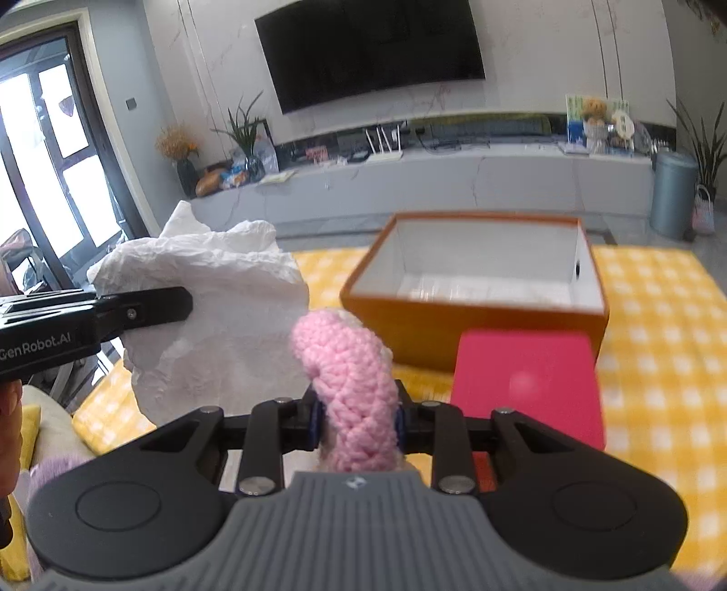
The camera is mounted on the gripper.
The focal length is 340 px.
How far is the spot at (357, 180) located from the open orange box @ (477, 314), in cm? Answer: 163.3
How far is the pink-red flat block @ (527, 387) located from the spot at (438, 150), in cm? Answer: 170.7
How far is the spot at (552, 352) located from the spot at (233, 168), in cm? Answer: 239.9
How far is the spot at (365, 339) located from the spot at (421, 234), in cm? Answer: 44.1
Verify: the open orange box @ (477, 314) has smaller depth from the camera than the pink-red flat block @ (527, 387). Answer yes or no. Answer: No
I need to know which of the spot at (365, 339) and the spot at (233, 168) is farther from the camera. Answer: spot at (233, 168)
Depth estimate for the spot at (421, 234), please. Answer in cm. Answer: 52.2
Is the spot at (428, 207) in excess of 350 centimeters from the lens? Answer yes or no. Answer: No
